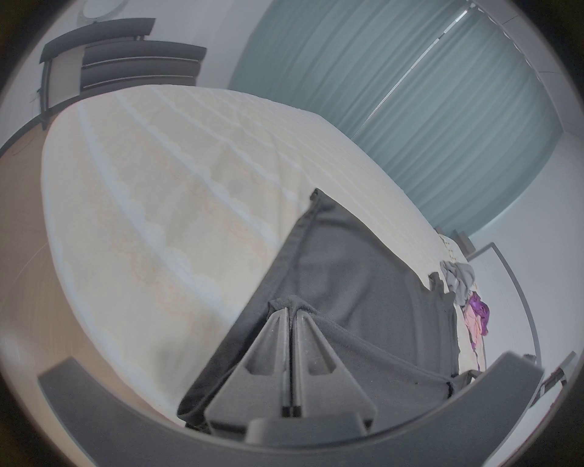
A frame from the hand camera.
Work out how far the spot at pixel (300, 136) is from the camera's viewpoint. 39 centimetres.
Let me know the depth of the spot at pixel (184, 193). Depth: 12 centimetres.
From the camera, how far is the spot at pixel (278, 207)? 18 centimetres or so.
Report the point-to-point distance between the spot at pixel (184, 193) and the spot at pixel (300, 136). About 37 centimetres apart.
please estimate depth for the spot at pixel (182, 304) Somewhere near 8 centimetres.
